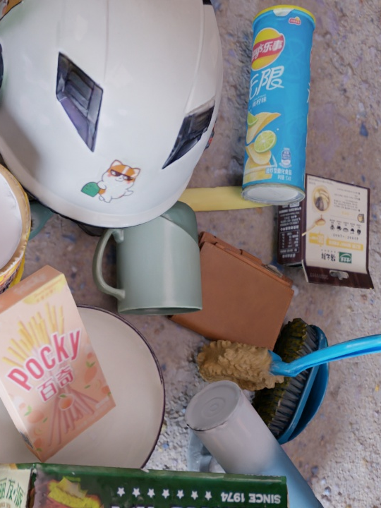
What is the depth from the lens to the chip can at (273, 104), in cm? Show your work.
Edge pixels: (284, 5), (272, 204)
Actual size parallel to the image plane: about 22.4 cm
Size in the image = sqrt((284 - 272)^2 + (204 - 5)^2) = 199 px
Focal length: about 650 px
Distance = focal length * actual size / size in the image = 650 * 22.4 / 199 = 73.2 cm
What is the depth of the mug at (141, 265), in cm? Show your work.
Edge pixels: (178, 201), (177, 314)
Actual size parallel to the image plane: about 11.1 cm
Size in the image = sqrt((178 - 177)^2 + (314 - 201)^2) = 113 px
Distance = focal length * actual size / size in the image = 650 * 11.1 / 113 = 63.8 cm
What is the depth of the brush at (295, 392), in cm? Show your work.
Edge pixels: (319, 327), (274, 436)
Actual size parallel to the image plane: about 13.2 cm
Size in the image = sqrt((319 - 274)^2 + (436 - 327)^2) = 118 px
Distance = focal length * actual size / size in the image = 650 * 13.2 / 118 = 72.7 cm
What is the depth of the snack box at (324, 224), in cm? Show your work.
Edge pixels: (324, 177), (324, 284)
Actual size parallel to the image plane: about 12.5 cm
Size in the image = 284 - 177 = 107 px
Distance = focal length * actual size / size in the image = 650 * 12.5 / 107 = 75.9 cm
